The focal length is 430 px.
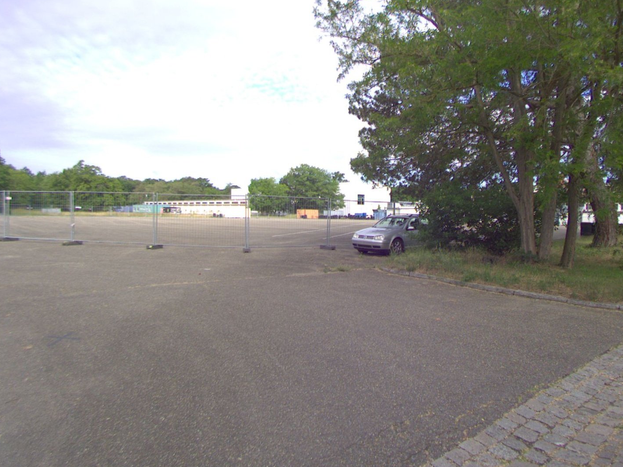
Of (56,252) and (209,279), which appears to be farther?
(56,252)

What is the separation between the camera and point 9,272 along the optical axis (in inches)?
388

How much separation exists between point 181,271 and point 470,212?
8.04 m

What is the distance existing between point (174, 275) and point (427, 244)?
7.88m

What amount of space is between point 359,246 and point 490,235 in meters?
4.63

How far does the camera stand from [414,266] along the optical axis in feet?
36.2

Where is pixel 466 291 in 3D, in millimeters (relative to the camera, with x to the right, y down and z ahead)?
(3087, 1104, 8557)

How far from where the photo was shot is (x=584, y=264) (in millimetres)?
11692

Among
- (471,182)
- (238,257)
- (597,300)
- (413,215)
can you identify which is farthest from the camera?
(413,215)

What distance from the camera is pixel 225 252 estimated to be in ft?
49.1

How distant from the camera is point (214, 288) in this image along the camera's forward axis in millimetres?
8311

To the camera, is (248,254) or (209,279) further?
(248,254)

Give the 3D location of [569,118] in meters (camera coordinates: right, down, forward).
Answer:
(6.02, -2.57, 9.85)

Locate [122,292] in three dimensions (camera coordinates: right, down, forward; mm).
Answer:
(-3303, 985, 7753)

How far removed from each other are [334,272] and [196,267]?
11.7 feet

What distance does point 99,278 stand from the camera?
9.22 metres

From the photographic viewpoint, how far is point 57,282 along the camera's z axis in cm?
872

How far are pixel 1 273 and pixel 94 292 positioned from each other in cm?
362

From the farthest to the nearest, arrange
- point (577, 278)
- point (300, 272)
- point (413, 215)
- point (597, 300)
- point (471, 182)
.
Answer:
point (413, 215), point (471, 182), point (300, 272), point (577, 278), point (597, 300)

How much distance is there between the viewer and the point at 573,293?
8.04 m

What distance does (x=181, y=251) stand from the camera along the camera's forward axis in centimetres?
1493

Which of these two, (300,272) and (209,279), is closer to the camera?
(209,279)

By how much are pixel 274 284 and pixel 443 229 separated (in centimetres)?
718
